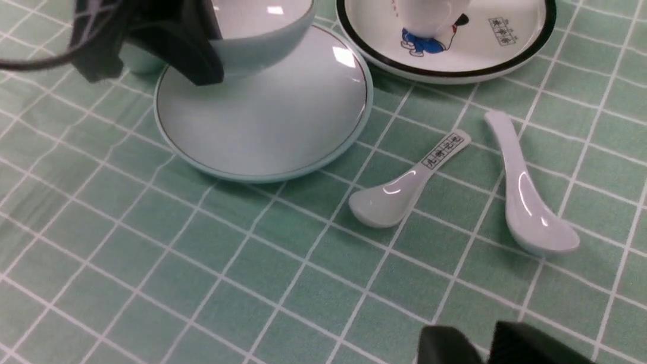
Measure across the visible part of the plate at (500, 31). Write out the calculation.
Real span ≈ 16.3 cm
Edge pixels: (350, 42), (546, 42)
Span in the image = 546 − 350 = 196 px
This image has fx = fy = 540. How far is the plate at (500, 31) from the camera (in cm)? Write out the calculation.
Distance from the camera = focal length × real span ÷ span in the image = 540 × 16.3 ÷ 196 = 44.9 cm
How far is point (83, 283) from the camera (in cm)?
39.6
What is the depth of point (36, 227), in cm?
42.3
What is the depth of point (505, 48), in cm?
47.4
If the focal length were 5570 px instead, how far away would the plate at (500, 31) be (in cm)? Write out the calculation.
Distance from the camera = focal length × real span ÷ span in the image = 5570 × 16.3 ÷ 196 = 463.2 cm
